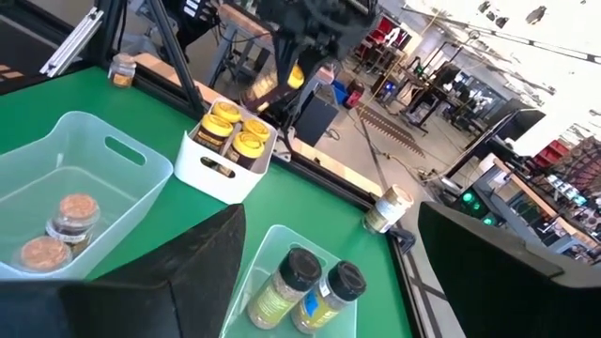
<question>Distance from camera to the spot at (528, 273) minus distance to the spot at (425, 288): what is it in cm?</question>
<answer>Looks like -217.8 centimetres.</answer>
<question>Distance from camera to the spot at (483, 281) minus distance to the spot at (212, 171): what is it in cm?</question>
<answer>Looks like -39.7 centimetres.</answer>
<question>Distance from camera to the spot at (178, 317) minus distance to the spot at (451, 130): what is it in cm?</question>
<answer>Looks like -500.4 centimetres.</answer>
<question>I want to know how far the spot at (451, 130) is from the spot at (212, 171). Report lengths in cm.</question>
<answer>~535.1 centimetres</answer>
